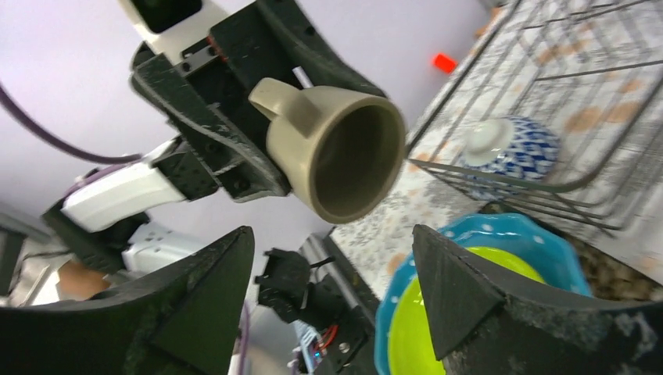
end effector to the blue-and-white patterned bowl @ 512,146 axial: 19.3cm
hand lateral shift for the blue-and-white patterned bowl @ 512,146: right by 19.5cm
